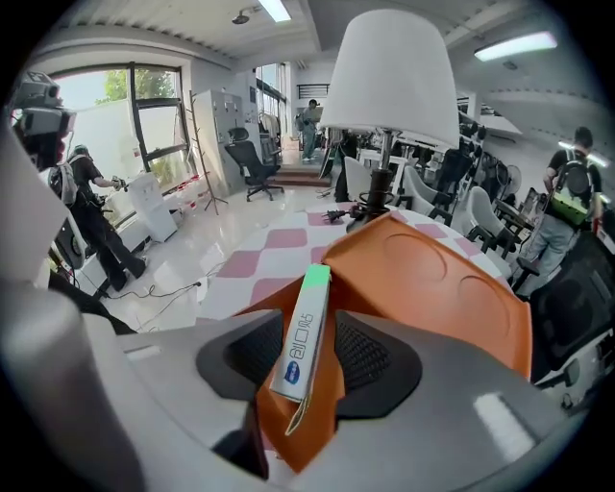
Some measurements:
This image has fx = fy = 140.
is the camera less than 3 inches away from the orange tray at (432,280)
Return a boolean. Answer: false
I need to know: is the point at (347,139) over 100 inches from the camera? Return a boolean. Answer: false
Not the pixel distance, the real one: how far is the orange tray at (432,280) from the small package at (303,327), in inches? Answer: 5 inches
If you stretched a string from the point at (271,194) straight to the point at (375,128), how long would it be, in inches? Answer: 91 inches
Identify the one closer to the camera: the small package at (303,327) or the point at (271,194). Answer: the small package at (303,327)
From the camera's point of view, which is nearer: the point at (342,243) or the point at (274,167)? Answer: the point at (342,243)
